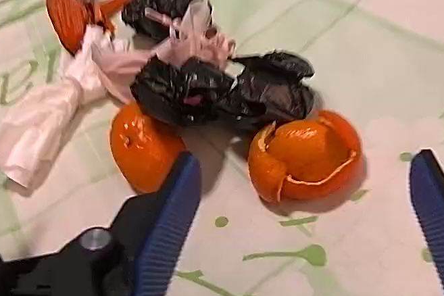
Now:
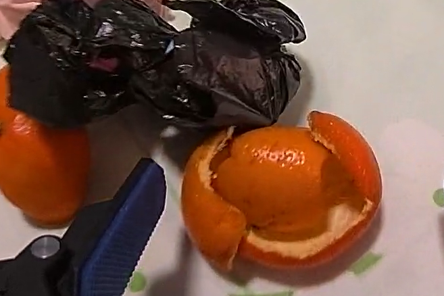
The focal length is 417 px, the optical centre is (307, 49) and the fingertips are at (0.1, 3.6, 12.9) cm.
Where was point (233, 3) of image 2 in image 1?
[268, 57]
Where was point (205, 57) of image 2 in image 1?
[256, 86]
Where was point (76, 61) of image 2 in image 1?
[173, 100]
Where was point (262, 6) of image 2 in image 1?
[286, 57]
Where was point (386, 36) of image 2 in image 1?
[369, 69]
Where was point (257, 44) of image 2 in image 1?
[285, 78]
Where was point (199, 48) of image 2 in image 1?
[252, 82]
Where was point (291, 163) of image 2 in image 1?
[309, 135]
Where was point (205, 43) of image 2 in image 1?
[255, 79]
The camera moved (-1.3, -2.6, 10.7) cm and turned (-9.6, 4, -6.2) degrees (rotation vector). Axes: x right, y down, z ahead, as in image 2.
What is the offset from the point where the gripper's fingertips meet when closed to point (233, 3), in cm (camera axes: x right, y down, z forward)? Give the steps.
Match in image 1: (268, 57)
Lens distortion: small
With the camera's turn undone = (268, 57) rotated by (9.6, -4, 6.2) degrees = (241, -19)
Parallax in y = -19 − 3 = -22 px
Pixels from centre = -19 − 49 = -68 px
Depth = (focal length × move down − pixels from centre × move ahead) / parallax = (417 × (-2.6) − (-68) × 10.7) / (-22) = (-1084.2 − (-727.6)) / (-22) = -356.6 / (-22) = 16.2 cm
Right of the camera = (x − centre x) × depth / focal length = (233 − 307) × 16.2 / 417 = -2.9 cm
Down from the camera = (y − centre y) × depth / focal length = (3 − 49) × 16.2 / 417 = -1.8 cm
Offset = (right, down, depth) − fingertips = (-2.9, -1.8, 16.2) − (0.1, 3.6, 12.9) = (-3.0, -5.4, 3.3) cm
Would the fingertips close on that exact spot? no
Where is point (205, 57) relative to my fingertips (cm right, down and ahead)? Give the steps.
Match in image 1: (256, 86)
Lens distortion: small
With the camera's turn undone = (256, 86) rotated by (9.6, -4, 6.2) degrees = (226, 9)
Parallax in y = 9 − 57 = -48 px
Pixels from centre = 9 − 49 = -40 px
Depth = (focal length × move down − pixels from centre × move ahead) / parallax = (417 × (-2.6) − (-40) × 10.7) / (-48) = (-1084.2 − (-428)) / (-48) = -656.2 / (-48) = 13.7 cm
Right of the camera = (x − centre x) × depth / focal length = (205 − 307) × 13.7 / 417 = -3.4 cm
Down from the camera = (y − centre y) × depth / focal length = (57 − 49) × 13.7 / 417 = 0.3 cm
Offset = (right, down, depth) − fingertips = (-3.4, 0.3, 13.7) − (0.1, 3.6, 12.9) = (-3.5, -3.3, 0.8) cm
Would the fingertips close on that exact spot? no
